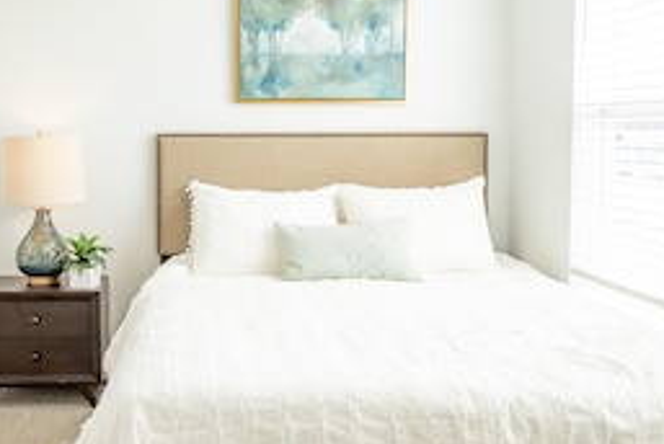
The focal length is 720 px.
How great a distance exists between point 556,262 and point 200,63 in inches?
76.0

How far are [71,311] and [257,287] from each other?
954 mm

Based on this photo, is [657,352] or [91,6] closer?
[657,352]

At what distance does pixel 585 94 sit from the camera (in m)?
3.05

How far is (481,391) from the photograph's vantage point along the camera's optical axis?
1.83 meters

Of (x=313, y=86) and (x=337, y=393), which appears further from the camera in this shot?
(x=313, y=86)

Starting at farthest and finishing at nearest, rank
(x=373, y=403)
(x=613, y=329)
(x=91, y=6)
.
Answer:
(x=91, y=6) > (x=613, y=329) > (x=373, y=403)

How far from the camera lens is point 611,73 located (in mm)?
2874

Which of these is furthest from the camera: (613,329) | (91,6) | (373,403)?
(91,6)

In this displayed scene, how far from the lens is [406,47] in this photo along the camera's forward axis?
3564 mm

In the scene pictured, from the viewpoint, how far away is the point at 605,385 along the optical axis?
1.87m

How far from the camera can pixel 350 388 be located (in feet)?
5.96

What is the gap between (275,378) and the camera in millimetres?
1855

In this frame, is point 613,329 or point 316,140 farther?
point 316,140

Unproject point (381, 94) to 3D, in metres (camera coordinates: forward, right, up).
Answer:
(3.59, 0.24, 0.66)

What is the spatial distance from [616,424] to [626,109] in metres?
1.39

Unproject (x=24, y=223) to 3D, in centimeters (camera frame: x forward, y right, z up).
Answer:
(357, -156, 1)

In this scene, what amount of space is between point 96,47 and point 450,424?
2.59 metres

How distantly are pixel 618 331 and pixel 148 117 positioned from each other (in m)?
2.33

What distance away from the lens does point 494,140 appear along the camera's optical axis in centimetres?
370

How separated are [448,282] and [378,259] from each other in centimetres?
29

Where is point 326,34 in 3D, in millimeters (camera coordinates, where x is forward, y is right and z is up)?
(3523, -30, 955)

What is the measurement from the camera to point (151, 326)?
2297 mm
